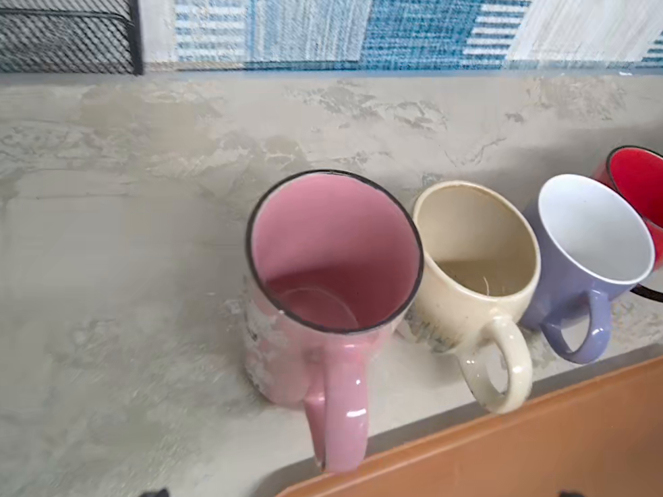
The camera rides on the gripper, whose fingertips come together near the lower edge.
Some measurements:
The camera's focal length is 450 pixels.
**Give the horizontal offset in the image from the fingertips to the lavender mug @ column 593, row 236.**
About 0.182 meters to the right.

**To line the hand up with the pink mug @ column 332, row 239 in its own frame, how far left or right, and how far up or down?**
The sideways and vertical offset from the gripper's axis to the pink mug @ column 332, row 239 is 0.015 meters to the left and 0.044 meters down.

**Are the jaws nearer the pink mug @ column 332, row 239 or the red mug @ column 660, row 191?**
The pink mug, it's closer.

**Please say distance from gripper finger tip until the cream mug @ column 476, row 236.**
Roughly 0.248 meters.

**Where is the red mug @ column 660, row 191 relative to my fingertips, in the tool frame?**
In the end effector's own frame, reaching the red mug @ column 660, row 191 takes a move of 0.263 meters to the right, 0.070 meters down and 0.294 meters forward.

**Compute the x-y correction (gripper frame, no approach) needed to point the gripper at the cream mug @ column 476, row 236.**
Move the gripper 0.085 meters to the right and 0.070 meters down.

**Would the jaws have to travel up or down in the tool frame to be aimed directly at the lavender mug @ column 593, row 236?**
Move down.

